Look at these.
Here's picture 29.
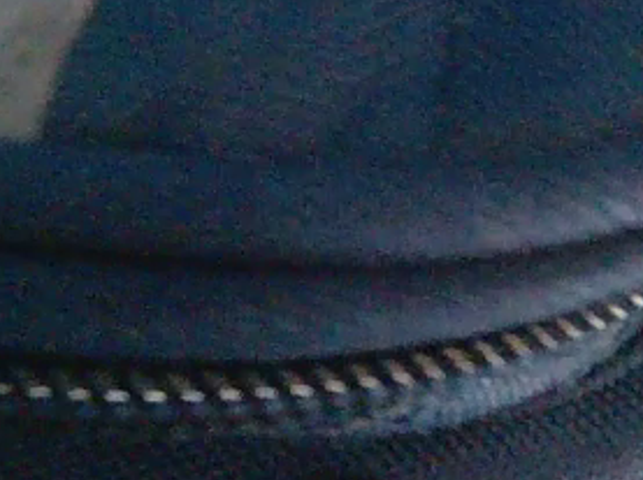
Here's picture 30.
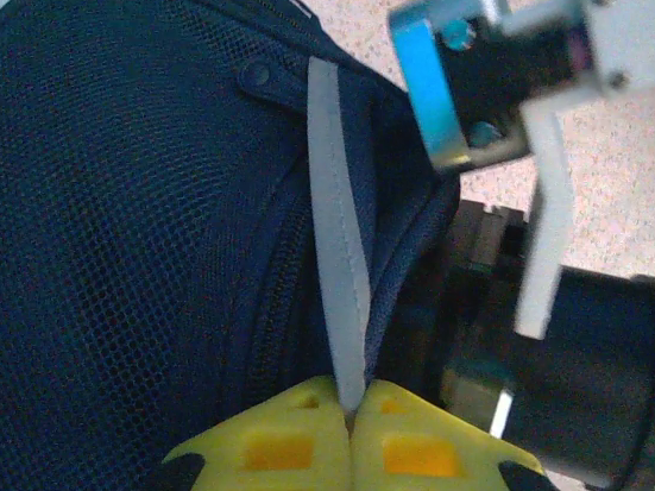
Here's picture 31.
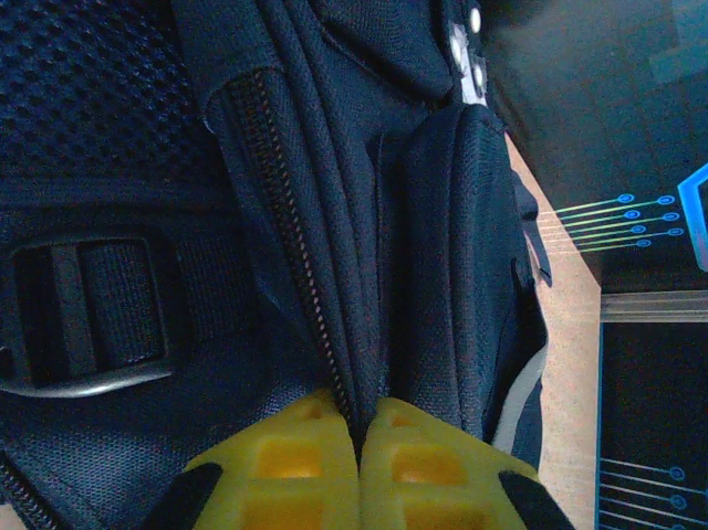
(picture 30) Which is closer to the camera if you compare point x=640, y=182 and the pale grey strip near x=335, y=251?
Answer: The nearer one is the pale grey strip near x=335, y=251.
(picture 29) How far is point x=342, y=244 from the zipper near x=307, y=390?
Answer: It comes to 1.0 centimetres.
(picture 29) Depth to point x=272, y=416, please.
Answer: It's 6.1 centimetres away.
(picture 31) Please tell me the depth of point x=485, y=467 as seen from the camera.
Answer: The camera is 6.3 centimetres from point x=485, y=467.
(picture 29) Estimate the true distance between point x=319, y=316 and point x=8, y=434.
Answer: About 2.2 centimetres apart.
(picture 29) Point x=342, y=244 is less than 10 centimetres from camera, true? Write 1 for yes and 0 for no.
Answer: 1
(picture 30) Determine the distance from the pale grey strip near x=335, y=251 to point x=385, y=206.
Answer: Straight line: 2.7 centimetres.
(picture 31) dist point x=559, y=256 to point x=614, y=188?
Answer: Close to 11.1 centimetres.
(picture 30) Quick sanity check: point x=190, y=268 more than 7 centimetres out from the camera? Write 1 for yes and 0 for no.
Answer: 1
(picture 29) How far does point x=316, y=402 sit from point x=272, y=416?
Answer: Roughly 0.3 centimetres in a straight line.
